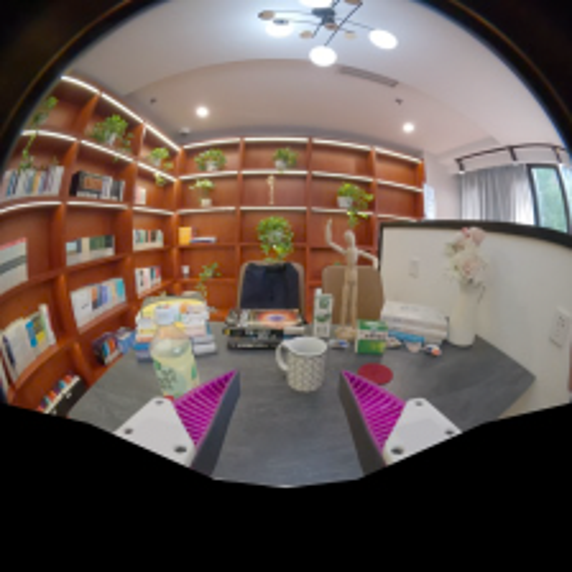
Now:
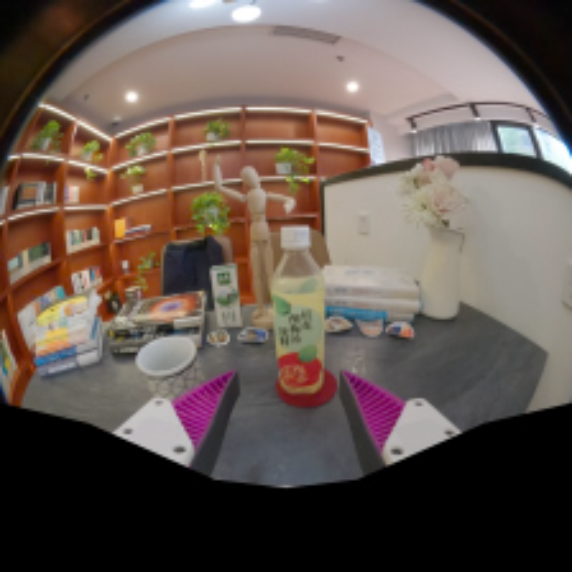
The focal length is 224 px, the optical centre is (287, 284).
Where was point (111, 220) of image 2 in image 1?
[176, 227]
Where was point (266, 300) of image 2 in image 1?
[347, 321]
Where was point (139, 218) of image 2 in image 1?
[204, 229]
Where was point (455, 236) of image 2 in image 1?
[477, 289]
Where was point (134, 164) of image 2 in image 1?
[203, 178]
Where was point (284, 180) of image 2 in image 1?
[345, 213]
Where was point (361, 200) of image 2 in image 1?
[414, 247]
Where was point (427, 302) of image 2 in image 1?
[452, 333]
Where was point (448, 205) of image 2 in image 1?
[472, 269]
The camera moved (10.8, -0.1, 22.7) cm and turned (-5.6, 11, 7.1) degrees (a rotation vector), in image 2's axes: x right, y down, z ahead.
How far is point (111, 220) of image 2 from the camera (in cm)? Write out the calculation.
Match in image 1: (176, 227)
Lens distortion: too large to triangulate
Estimated depth: about 186.1 cm
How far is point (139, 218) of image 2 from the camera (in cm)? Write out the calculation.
Match in image 1: (204, 229)
Lens distortion: too large to triangulate
Estimated depth: about 206.1 cm
